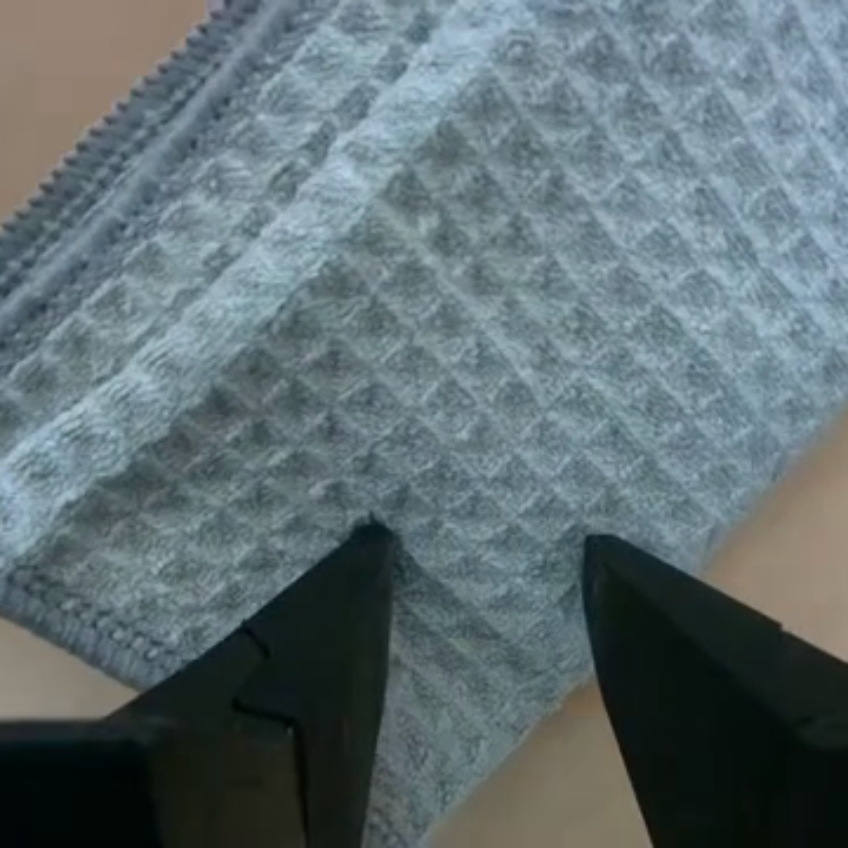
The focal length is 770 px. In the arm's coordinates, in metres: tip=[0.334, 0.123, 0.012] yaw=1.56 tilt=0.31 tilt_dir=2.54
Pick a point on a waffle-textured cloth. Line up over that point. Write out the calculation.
Waffle-textured cloth: at (472, 262)
Going straight down, the gripper lands at: (489, 564)
Gap right in the image ≈ -0.003 m
Gap up in the image ≈ 0.043 m
Image right, in the arm's axes = (cos(yaw), sin(yaw)) = (cos(1.56), sin(1.56)) = (0.011, 1.000)
Image up, in the arm's axes = (-sin(yaw), cos(yaw)) = (-1.000, 0.011)
Move = gap right · image right + gap up · image up = -0.003 · (0.011, 1.000) + 0.043 · (-1.000, 0.011) = (-0.043, -0.003) m
New position = tip + move = (0.334, 0.123) + (-0.043, -0.003) = (0.291, 0.120) m
Distance to move = √((-0.043)² + (-0.003)²) = 0.043 m
Lined up to begin with (within 0.02 m)? 0.043 ≥ 0.02, so no
